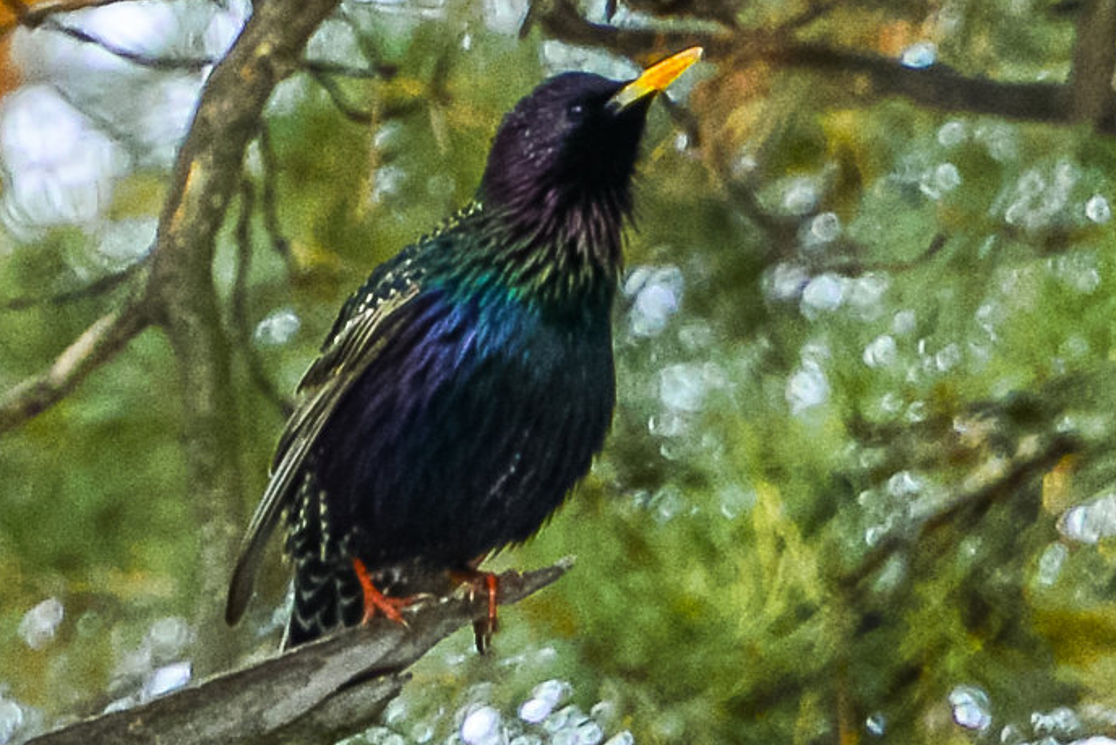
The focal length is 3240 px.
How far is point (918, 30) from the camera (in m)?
1.127
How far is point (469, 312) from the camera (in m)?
0.873
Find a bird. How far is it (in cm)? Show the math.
Position in the image: (459, 369)
Edge pixels: (291, 645), (695, 47)
Size in the image = √((695 − 291)² + (645 − 47)²) = 722 px
True size ≈ 19.5 cm
Depth = focal length × true size ÷ size in the image = 3240 × 19.5 ÷ 722 = 87.5 cm
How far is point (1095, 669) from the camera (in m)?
1.015
